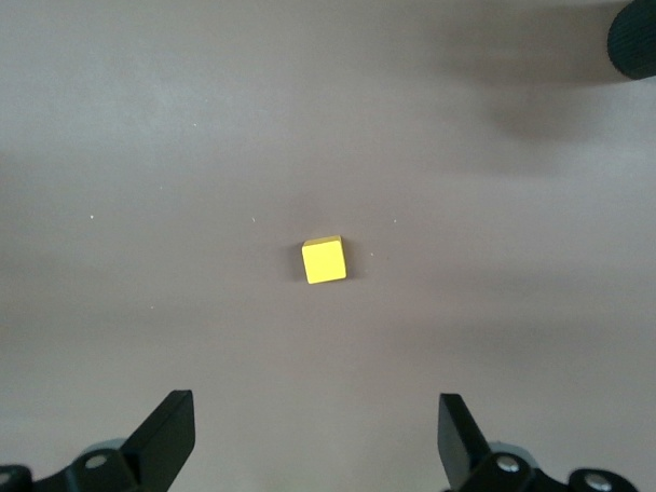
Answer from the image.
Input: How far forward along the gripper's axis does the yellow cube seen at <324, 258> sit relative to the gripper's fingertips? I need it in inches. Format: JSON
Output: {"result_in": 14.6}
